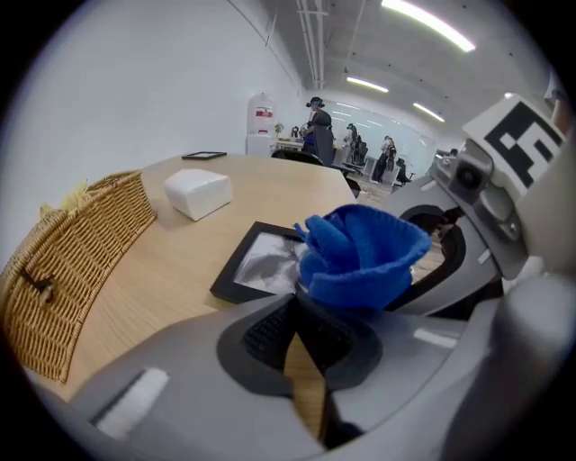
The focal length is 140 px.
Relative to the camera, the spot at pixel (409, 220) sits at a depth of 83 millimetres.
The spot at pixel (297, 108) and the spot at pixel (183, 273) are 4704 millimetres apart.
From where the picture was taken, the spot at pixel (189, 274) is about 127 millimetres away.
